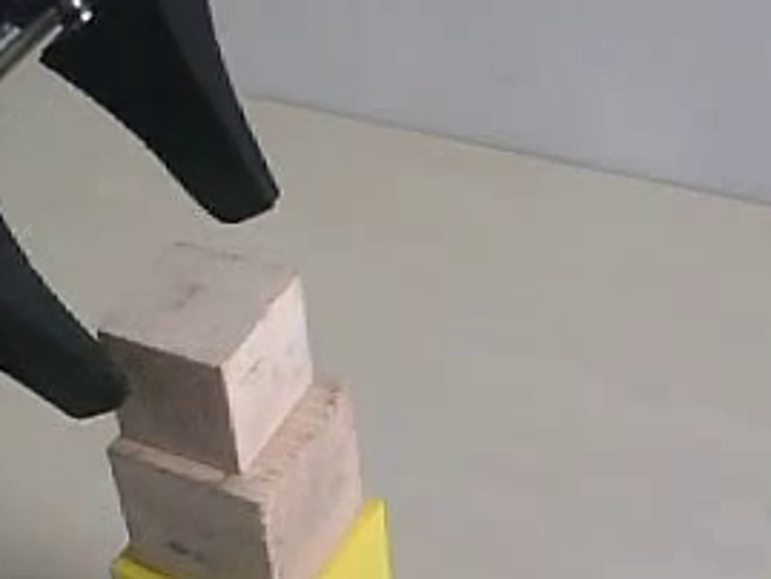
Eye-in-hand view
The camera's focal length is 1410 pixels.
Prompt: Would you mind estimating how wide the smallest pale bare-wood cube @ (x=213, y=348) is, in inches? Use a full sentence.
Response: Measured across, the smallest pale bare-wood cube @ (x=213, y=348) comes to 2.3in.

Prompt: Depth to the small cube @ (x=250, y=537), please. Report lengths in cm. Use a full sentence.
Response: The small cube @ (x=250, y=537) is at a depth of 37.3cm.

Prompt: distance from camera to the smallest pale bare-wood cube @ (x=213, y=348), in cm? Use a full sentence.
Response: The depth of the smallest pale bare-wood cube @ (x=213, y=348) is 34.8cm.

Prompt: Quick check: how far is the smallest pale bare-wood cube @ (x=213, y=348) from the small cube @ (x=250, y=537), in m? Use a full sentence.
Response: Measured point to point, the smallest pale bare-wood cube @ (x=213, y=348) and the small cube @ (x=250, y=537) are 0.057m apart.

